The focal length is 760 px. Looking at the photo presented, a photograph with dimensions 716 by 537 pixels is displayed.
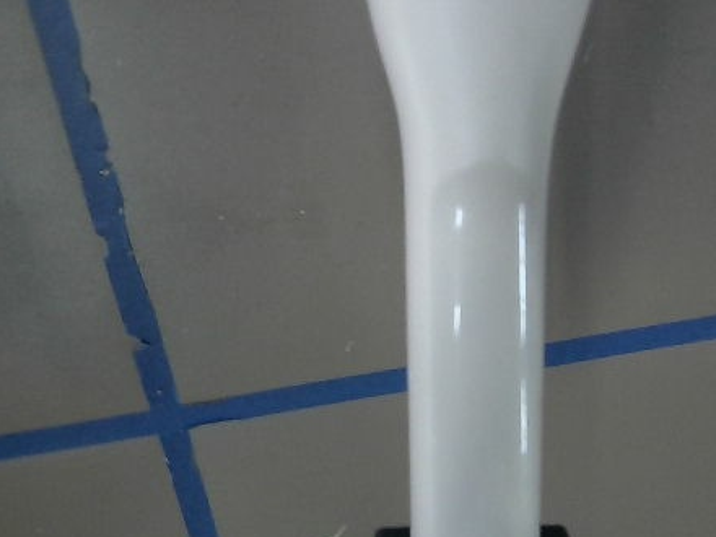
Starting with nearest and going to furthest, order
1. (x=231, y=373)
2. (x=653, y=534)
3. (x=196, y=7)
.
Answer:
(x=196, y=7) → (x=231, y=373) → (x=653, y=534)

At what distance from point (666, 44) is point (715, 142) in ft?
0.12

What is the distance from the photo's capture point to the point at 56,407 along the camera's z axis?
0.25m

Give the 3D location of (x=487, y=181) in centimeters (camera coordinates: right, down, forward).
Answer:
(1.9, -1.3, 11.2)

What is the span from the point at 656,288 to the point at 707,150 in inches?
1.92

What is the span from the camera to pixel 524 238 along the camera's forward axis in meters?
0.11

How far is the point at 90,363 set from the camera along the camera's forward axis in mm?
242

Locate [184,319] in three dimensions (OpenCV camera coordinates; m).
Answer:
(-0.053, 0.016, 0.238)

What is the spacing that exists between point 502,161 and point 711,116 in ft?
0.49

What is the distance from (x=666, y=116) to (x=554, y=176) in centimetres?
3.8

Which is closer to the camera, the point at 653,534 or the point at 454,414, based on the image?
the point at 454,414

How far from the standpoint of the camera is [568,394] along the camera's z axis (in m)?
0.27

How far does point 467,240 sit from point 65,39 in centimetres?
13.8

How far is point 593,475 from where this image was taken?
28.5cm

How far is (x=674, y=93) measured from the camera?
0.732 feet

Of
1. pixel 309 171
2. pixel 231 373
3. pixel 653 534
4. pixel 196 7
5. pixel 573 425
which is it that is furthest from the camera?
pixel 653 534

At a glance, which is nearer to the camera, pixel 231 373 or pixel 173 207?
pixel 173 207

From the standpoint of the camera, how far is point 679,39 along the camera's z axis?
216mm

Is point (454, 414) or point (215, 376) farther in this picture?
point (215, 376)

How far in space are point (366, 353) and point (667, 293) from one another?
4.15 inches

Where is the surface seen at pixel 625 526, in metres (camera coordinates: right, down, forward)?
(0.109, 0.106, 0.298)

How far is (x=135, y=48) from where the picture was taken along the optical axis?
0.20m

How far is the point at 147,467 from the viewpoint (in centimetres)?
26.0
